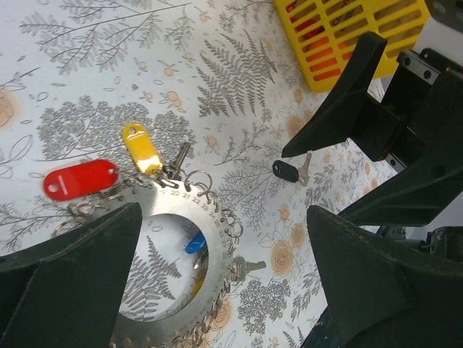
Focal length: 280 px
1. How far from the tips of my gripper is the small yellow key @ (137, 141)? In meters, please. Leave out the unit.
0.126
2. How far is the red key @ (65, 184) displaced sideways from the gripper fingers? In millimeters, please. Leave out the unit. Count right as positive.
-110
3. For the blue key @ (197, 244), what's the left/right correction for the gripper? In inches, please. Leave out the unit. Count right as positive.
-0.9
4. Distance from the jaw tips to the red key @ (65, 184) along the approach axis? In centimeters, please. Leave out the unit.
3.8
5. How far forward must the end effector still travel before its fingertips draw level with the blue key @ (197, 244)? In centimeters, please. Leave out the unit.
3.2
